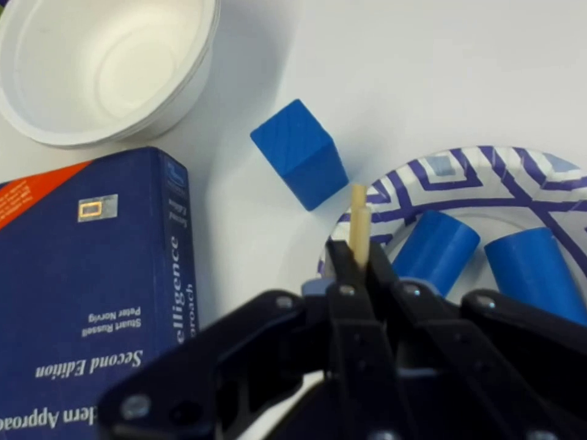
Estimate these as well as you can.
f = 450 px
how far away is the patterned paper bowl seen at (502, 159) from the spot at (529, 46)

Roughly 3.4 inches

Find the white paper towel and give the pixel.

I don't see any white paper towel in this image.

Estimate how far from the lens the spot at (553, 123) is.

Roughly 9.5 inches

How far away from the viewer does the spot at (95, 188) sit?

Roughly 9.6 inches

